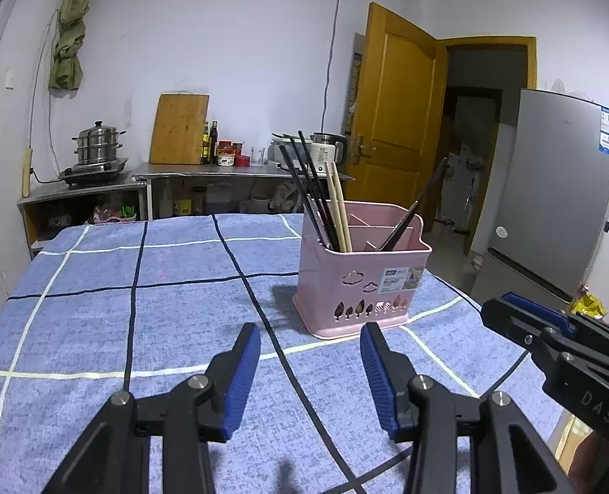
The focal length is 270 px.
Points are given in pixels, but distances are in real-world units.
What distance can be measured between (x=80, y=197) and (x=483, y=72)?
3850 millimetres

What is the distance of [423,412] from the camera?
6.1 cm

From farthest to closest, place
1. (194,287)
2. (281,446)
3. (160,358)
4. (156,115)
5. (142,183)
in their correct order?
(156,115), (142,183), (194,287), (160,358), (281,446)

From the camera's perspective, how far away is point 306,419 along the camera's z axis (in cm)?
20.0

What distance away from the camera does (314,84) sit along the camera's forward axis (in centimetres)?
165.3

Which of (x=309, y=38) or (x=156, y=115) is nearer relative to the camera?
(x=156, y=115)

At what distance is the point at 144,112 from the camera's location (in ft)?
4.217

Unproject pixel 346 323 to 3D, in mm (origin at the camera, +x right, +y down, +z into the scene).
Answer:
(50, 91, 312)

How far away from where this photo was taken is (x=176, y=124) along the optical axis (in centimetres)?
136.4

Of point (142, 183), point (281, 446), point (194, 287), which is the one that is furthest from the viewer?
point (142, 183)

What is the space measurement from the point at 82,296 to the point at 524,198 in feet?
4.498

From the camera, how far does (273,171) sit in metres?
1.408

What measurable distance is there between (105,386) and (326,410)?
0.210m

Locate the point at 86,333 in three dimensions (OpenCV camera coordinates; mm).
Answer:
(-254, 97, 230)

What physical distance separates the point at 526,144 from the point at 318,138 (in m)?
1.048

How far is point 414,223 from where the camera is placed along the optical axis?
0.343m

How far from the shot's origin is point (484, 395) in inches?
8.78

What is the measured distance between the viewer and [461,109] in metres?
2.846

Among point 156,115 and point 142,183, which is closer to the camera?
point 142,183

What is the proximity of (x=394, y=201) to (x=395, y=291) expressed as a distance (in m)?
1.711

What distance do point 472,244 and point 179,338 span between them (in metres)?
3.297

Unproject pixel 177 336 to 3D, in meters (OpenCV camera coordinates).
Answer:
(-0.142, 0.098, 0.270)

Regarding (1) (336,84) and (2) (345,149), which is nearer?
(2) (345,149)
